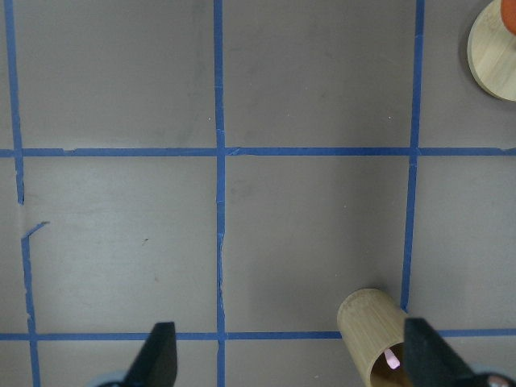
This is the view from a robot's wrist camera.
Suppose you drive the end effector forward by 60 cm. Would you still come up short of the bamboo cup? Return JSON.
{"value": false}
State whether the bamboo cup appears left or right of the gripper. Return JSON.
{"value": "right"}
